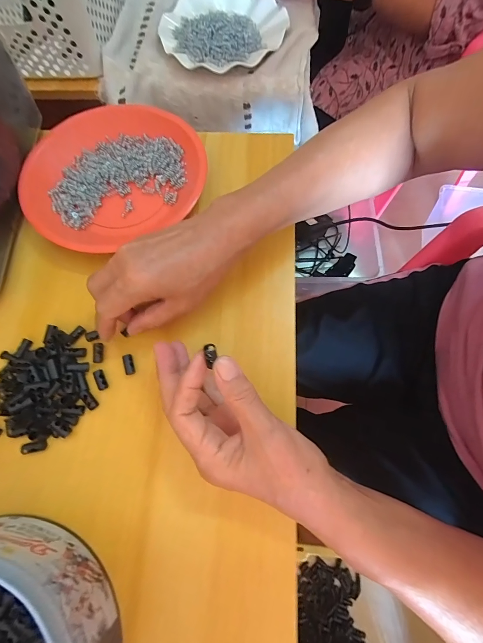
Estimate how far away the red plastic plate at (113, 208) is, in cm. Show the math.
Endpoints: (19, 179), (206, 179)
Actual span ≈ 21.1 cm
Span in pixels = 206 − 19 = 187 px
Focal length ≈ 300 px
Distance from the camera = focal length × actual span ÷ span in pixels = 300 × 21.1 ÷ 187 = 33.9 cm
